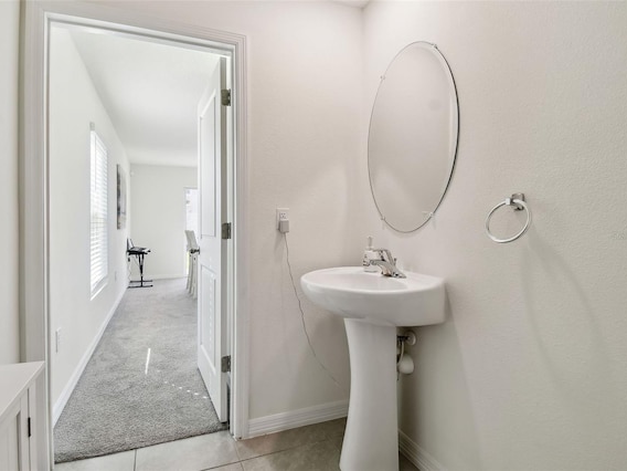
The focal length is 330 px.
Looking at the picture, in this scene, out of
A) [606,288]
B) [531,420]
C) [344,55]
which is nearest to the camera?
[606,288]

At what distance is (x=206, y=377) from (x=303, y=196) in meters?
1.40

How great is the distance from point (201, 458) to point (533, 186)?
1795mm

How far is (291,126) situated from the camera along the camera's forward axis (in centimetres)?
179

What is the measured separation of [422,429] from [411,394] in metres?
0.15

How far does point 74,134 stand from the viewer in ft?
7.44

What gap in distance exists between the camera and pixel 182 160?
21.3ft

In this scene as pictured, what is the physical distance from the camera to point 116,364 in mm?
2572

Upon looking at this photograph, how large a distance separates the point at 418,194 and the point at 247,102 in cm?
96

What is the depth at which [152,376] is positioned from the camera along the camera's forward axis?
2384 mm

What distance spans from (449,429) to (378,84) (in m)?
1.69

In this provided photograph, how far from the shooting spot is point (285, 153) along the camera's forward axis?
1774 millimetres

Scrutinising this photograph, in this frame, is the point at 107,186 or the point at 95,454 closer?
the point at 95,454

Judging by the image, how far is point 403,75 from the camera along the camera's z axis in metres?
1.65

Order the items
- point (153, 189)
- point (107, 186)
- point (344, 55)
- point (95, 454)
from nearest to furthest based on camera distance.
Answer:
point (95, 454) → point (344, 55) → point (107, 186) → point (153, 189)

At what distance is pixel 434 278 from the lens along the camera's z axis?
4.77ft

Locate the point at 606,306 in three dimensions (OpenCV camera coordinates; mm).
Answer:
(767, 187, 911)

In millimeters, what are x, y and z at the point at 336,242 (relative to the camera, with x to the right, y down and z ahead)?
(127, 40, 1924)

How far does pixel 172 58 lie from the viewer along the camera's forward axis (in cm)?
245

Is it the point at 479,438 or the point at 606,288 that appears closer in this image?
the point at 606,288

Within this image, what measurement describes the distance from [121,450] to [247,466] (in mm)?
643

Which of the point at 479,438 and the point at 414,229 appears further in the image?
the point at 414,229

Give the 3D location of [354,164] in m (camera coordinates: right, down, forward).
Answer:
(0.24, -0.42, 1.96)
